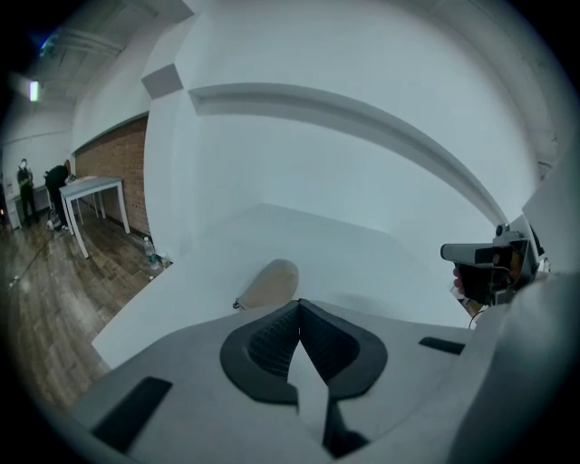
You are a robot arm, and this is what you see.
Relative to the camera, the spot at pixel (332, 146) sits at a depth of 762 millimetres.
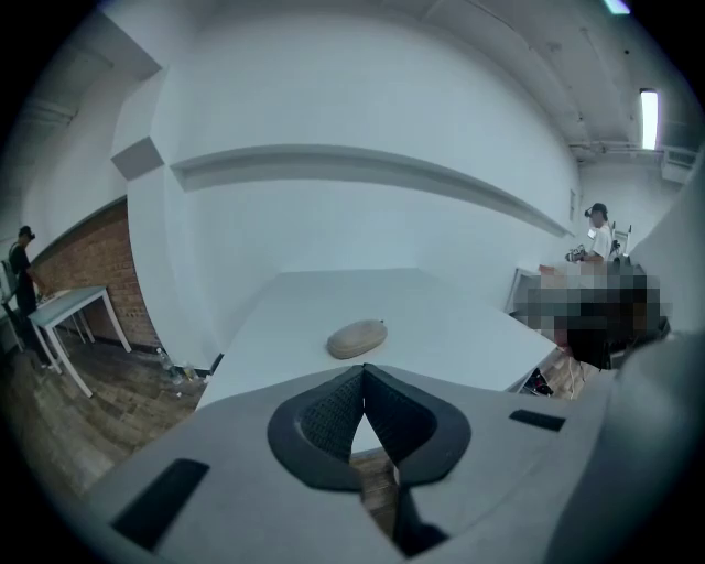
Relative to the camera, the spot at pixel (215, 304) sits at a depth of 1004 millimetres.
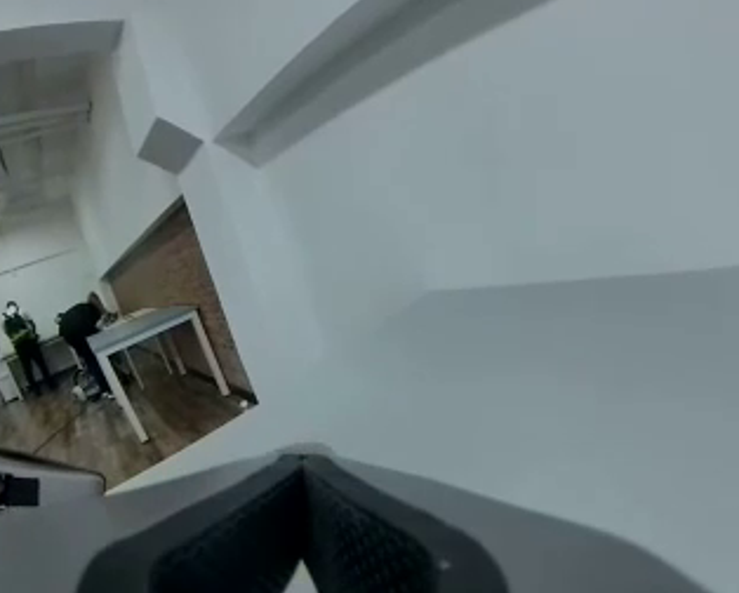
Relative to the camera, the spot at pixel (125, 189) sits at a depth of 2281 millimetres.
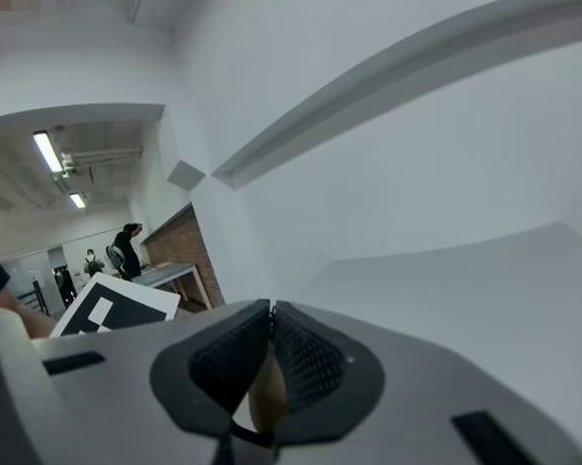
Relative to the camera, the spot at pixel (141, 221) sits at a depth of 3588 millimetres.
